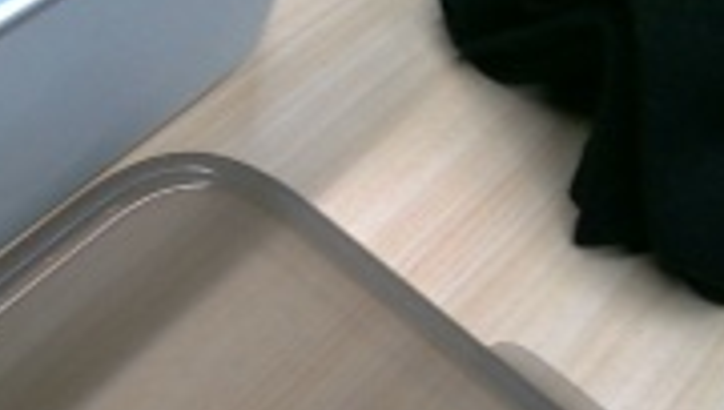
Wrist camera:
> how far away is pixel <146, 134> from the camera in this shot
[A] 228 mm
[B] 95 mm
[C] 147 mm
[A] 228 mm
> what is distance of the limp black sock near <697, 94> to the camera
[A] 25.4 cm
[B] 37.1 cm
[A] 25.4 cm
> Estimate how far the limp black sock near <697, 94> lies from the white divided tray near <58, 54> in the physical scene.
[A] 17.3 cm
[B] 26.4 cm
[A] 17.3 cm
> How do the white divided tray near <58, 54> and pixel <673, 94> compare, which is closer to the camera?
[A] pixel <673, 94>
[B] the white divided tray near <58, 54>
[B] the white divided tray near <58, 54>
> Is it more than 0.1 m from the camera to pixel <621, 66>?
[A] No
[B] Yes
[B] Yes
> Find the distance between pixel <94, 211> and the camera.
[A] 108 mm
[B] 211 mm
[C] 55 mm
[B] 211 mm
